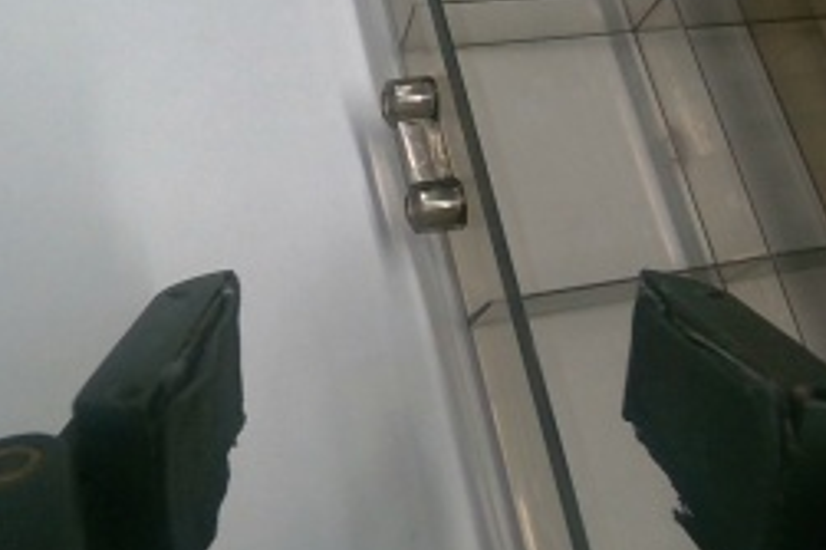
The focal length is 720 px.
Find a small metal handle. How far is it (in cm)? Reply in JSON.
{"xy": [436, 199], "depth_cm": 14.9}
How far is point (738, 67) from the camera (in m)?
0.195
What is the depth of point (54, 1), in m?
0.167
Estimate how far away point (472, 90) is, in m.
0.180
